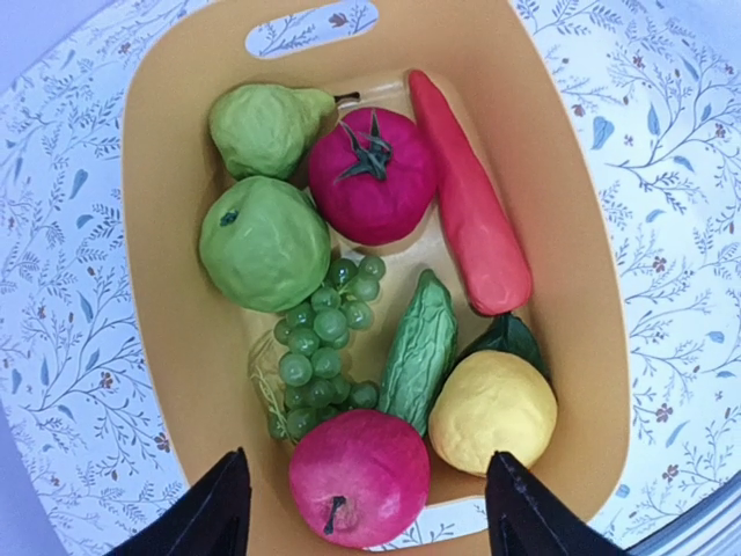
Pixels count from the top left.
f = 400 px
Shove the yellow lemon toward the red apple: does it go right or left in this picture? Left.
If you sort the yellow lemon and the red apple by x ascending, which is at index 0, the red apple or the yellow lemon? The red apple.
